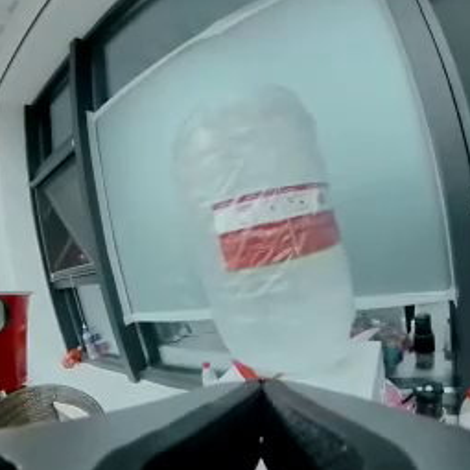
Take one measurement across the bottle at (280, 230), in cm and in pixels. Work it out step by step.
Physical span: about 21.8 cm
Endpoints: (195, 251), (333, 218)
Span in pixels = sqrt((333 - 195)^2 + (251 - 218)^2) = 142 px
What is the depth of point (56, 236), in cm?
193.9
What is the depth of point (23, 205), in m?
1.833
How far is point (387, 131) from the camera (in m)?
0.806
